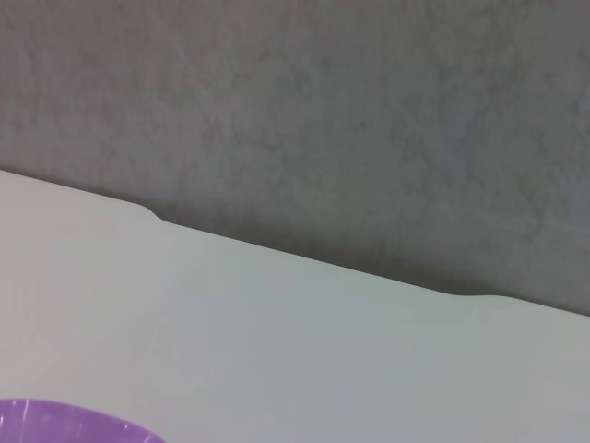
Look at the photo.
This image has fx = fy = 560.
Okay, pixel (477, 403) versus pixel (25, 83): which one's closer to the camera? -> Of pixel (477, 403) and pixel (25, 83), the shallower in depth is pixel (477, 403).
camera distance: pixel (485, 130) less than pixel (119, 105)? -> yes
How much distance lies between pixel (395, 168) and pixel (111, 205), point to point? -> The estimated distance from pixel (111, 205) to pixel (395, 168) is 355 mm.
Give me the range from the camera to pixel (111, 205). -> From where the picture was taken, pixel (111, 205) is about 685 mm away.
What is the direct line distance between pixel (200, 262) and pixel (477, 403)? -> The distance from pixel (200, 262) to pixel (477, 403) is 293 mm.
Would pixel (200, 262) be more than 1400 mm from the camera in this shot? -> no
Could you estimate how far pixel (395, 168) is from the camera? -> The camera sees pixel (395, 168) at a depth of 542 mm.
